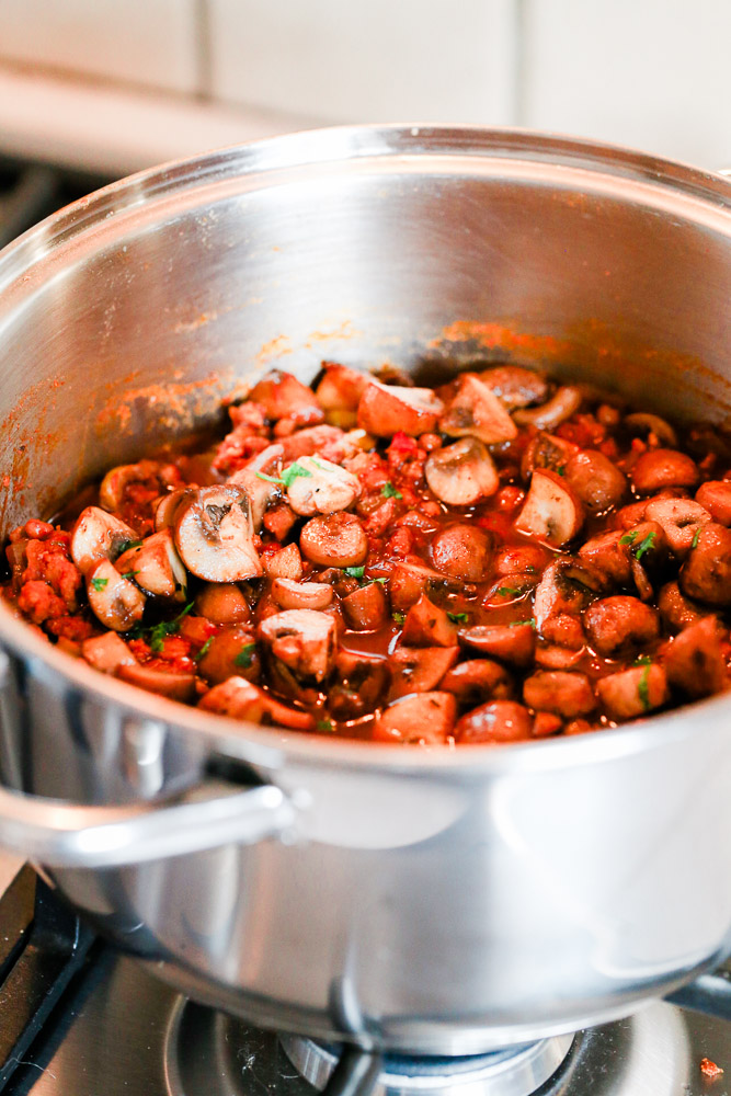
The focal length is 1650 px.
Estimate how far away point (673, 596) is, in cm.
61.0
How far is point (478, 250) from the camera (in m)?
0.697
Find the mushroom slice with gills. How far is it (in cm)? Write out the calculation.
Pixel: (253, 706)
Opposite edges: (206, 693), (313, 723)
Size in pixels = sqrt((313 - 206)^2 + (723 - 693)^2) = 111 px
Real size ≈ 3.6 cm
Distance = focal length * real size / size in pixels = 1650 * 3.6 / 111 = 53.5 cm
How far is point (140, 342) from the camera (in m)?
0.673
